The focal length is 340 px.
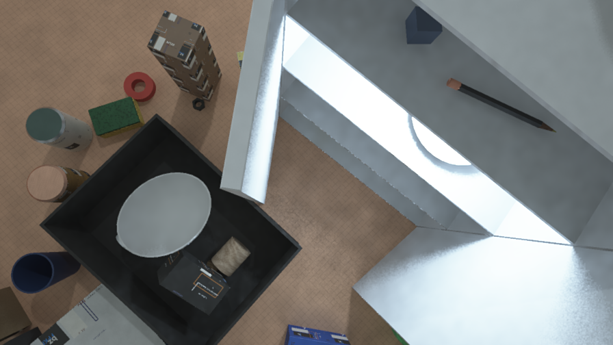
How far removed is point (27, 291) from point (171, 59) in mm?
508

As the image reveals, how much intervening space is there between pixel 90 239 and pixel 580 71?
850 millimetres

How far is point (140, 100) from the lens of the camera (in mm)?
784

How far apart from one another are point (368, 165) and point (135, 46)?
0.62m

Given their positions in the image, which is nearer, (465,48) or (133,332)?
(465,48)

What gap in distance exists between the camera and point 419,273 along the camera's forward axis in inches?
24.00

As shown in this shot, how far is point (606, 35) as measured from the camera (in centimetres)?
25.8

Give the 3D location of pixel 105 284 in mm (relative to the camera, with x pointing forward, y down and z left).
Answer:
(631, 210, 378)

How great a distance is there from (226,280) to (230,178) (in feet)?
2.01

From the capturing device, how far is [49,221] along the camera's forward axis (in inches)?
25.20

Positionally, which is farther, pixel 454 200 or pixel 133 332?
pixel 133 332

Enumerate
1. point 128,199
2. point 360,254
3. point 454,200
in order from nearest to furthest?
point 454,200 < point 128,199 < point 360,254

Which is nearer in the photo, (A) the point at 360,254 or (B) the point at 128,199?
(B) the point at 128,199

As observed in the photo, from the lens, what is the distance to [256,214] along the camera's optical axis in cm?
78.7

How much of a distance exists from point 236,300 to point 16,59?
2.463 feet

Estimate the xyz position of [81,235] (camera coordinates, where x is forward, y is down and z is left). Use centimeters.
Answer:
(70.7, 13.3, 47.4)

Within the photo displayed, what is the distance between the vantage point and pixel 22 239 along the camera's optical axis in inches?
28.93

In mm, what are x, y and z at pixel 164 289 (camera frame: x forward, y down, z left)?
(750, 262, 317)

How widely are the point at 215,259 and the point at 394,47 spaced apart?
0.56 metres

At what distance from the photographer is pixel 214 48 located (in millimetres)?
823

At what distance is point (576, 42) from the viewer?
0.836ft

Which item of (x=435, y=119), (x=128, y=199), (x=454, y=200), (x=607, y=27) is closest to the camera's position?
(x=607, y=27)

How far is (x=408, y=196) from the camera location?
2.220 ft
